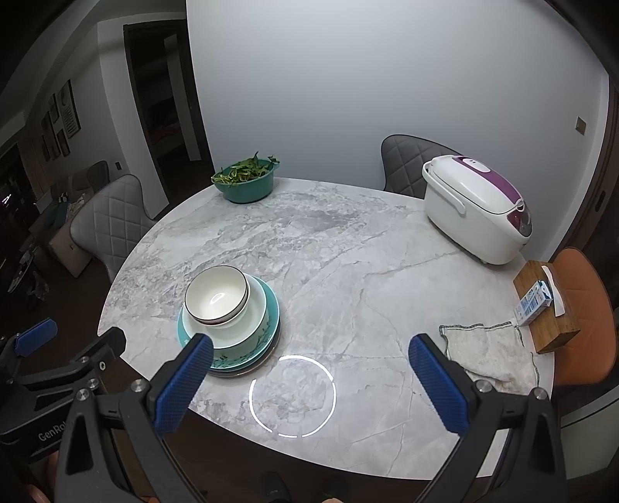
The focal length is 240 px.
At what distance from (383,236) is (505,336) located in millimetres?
387

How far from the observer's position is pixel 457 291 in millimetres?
452

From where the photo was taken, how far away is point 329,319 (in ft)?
1.42

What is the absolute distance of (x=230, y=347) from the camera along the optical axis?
1.065 feet

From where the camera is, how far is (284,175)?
1215 mm

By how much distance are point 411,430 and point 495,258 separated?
1.437ft

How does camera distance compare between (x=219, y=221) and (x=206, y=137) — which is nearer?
(x=219, y=221)

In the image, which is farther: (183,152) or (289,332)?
(183,152)

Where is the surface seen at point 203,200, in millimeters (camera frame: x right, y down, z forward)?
(-374, -240, 744)

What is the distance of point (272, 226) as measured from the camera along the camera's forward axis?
2.033ft

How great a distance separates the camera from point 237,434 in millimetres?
295

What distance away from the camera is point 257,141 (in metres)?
1.11

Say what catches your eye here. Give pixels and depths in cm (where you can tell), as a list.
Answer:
- wooden box (549, 313)
- grey cloth (488, 352): 33.6 cm

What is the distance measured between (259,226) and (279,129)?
2.318 feet

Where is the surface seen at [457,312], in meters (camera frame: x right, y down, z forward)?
(0.307, 0.091, 0.417)

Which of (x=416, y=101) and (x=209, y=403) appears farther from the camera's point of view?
(x=416, y=101)

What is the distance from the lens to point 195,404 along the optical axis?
32.3 cm

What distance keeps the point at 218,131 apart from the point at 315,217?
0.97 m
